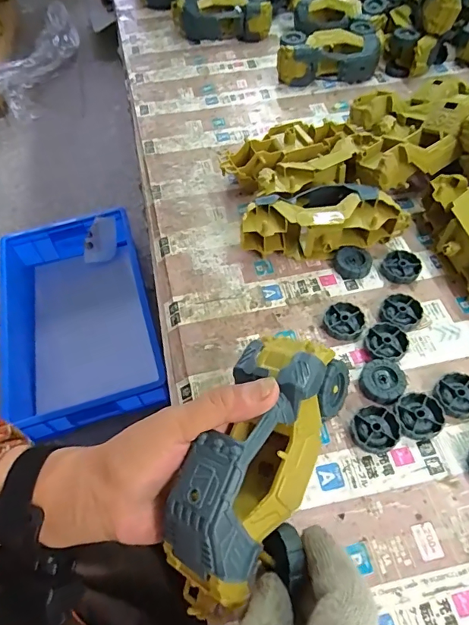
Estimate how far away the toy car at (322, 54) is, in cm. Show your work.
Endpoints: (277, 60), (380, 54)
Real size ≈ 16.6 cm
Size in pixels = √((380 - 277)² + (60 - 54)²) = 103 px
Focal length ≈ 430 px
Depth = focal length · real size / size in pixels = 430 · 16.6 / 103 = 69.3 cm
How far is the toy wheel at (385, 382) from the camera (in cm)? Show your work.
Endpoints: (358, 382), (406, 382)
Real size ≈ 4.4 cm
Size in pixels = 406 - 358 = 48 px
Depth = focal length · real size / size in pixels = 430 · 4.4 / 48 = 39.4 cm
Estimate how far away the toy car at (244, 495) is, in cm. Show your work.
Endpoints: (308, 340), (191, 615)
Real size ≈ 18.3 cm
Size in pixels = √((308 - 191)² + (615 - 340)²) = 299 px
Depth = focal length · real size / size in pixels = 430 · 18.3 / 299 = 26.3 cm
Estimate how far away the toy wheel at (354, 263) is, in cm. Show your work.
Endpoints: (331, 263), (372, 263)
Real size ≈ 4.5 cm
Size in pixels = 372 - 331 = 41 px
Depth = focal length · real size / size in pixels = 430 · 4.5 / 41 = 47.2 cm
